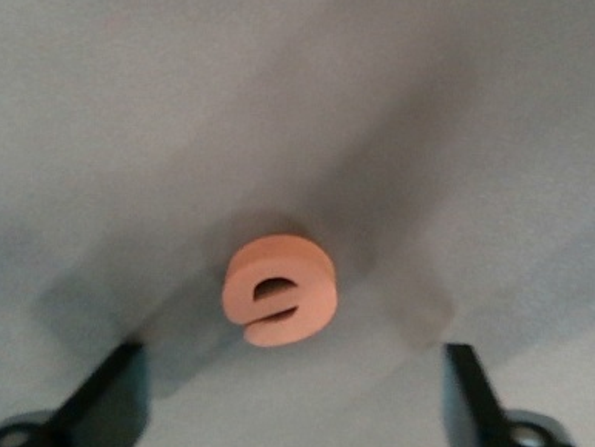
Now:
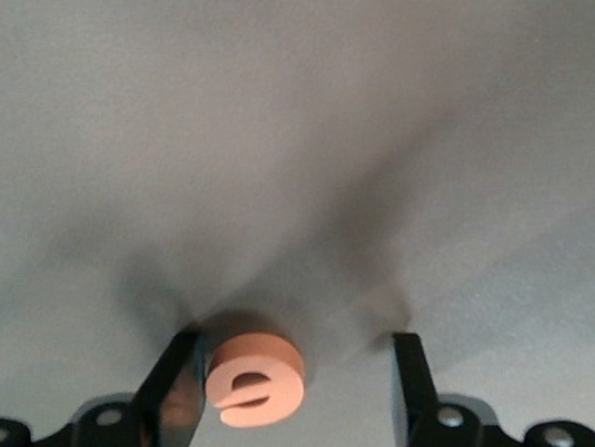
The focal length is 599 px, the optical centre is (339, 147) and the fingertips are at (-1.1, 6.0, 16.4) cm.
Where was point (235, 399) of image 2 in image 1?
[258, 313]
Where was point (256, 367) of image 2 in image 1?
[281, 272]
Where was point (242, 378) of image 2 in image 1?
[265, 285]
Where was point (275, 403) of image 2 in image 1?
[305, 314]
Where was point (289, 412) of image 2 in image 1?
[322, 324]
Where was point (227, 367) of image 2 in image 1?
[246, 274]
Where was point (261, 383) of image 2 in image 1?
[288, 291]
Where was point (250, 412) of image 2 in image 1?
[278, 327]
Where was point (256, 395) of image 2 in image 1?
[283, 305]
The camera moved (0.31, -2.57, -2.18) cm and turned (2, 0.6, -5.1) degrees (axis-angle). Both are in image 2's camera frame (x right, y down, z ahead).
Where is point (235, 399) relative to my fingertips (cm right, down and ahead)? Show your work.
Match in image 1: (258, 313)
Lens distortion: small
Without the rotation = (258, 313) rotated by (-2, -0.6, 5.1) degrees = (235, 328)
Shift in y = 328 − 399 = -71 px
Pixels from centre = 328 − 147 = 181 px
Depth = (focal length × move down − pixels from centre × move ahead) / shift = (599 × (-2.57) − 181 × (-2.18)) / (-71) = (-1539.43 − (-394.58)) / (-71) = -1144.85 / (-71) = 16.1 cm
Right of the camera = (x − centre x) × depth / focal length = (235 − 339) × 16.1 / 599 = -2.8 cm
Down from the camera = (y − centre y) × depth / focal length = (399 − 147) × 16.1 / 599 = 6.8 cm
Offset = (right, down, depth) − fingertips = (-2.8, 6.8, 16.1) − (-1.1, 6.0, 16.4) = (-1.7, 0.8, -0.3) cm
Between the fingers? yes
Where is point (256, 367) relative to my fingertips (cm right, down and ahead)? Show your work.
Match in image 1: (281, 272)
Lens distortion: small
Without the rotation = (281, 272) rotated by (-2, -0.6, 5.1) degrees = (262, 288)
Shift in y = 288 − 367 = -79 px
Pixels from centre = 288 − 147 = 141 px
Depth = (focal length × move down − pixels from centre × move ahead) / shift = (599 × (-2.57) − 141 × (-2.18)) / (-79) = (-1539.43 − (-307.38)) / (-79) = -1232.05 / (-79) = 15.6 cm
Right of the camera = (x − centre x) × depth / focal length = (256 − 339) × 15.6 / 599 = -2.2 cm
Down from the camera = (y − centre y) × depth / focal length = (367 − 147) × 15.6 / 599 = 5.7 cm
Offset = (right, down, depth) − fingertips = (-2.2, 5.7, 15.6) − (-1.1, 6.0, 16.4) = (-1.1, -0.3, -0.8) cm
Between the fingers? yes
